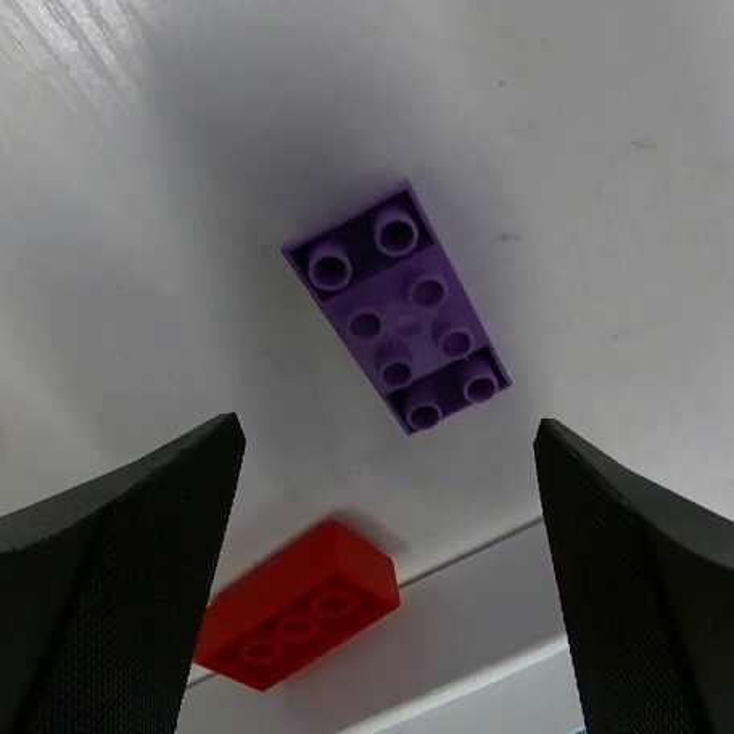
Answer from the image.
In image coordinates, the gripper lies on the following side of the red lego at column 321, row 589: right.
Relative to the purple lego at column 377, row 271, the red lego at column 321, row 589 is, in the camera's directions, 0.020 m to the left, 0.091 m down and 0.055 m forward.
